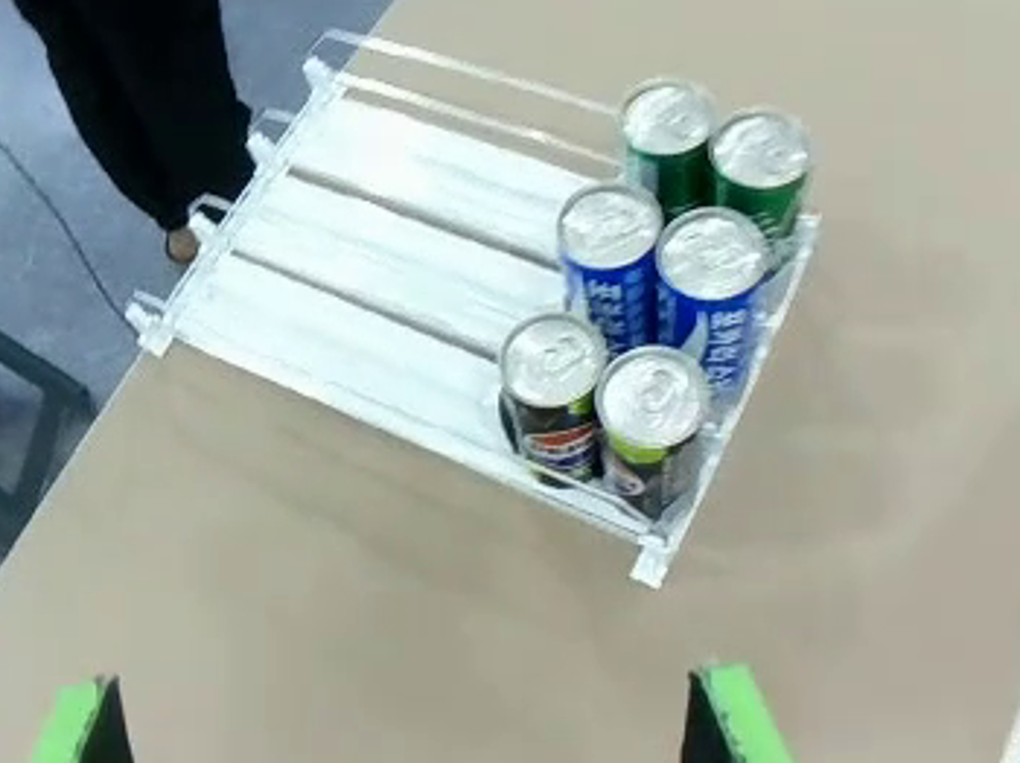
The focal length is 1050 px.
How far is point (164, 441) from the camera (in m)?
0.666
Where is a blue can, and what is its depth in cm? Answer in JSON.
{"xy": [610, 219], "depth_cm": 50.4}
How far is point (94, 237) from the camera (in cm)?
196.3
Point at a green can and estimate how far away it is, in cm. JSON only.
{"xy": [668, 117], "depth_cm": 52.4}
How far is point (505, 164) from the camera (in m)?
0.699
